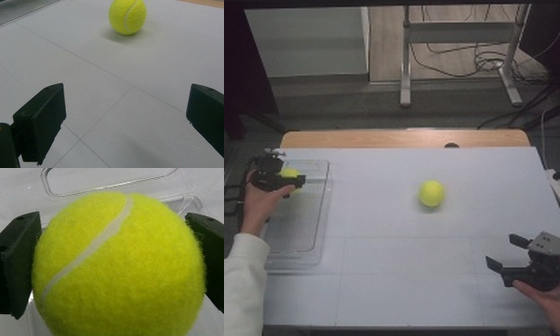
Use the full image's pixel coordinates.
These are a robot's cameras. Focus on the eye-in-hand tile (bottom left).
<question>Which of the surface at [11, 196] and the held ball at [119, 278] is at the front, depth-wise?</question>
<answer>held ball at [119, 278]</answer>
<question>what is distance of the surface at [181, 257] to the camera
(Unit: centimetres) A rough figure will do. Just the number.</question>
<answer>8</answer>
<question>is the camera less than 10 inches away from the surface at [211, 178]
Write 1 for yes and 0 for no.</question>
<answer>1</answer>
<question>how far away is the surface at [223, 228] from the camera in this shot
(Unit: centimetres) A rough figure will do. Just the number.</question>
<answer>9</answer>
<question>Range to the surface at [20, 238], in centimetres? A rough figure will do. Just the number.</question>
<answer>8</answer>
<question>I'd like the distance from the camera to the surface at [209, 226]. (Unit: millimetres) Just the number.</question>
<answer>95</answer>
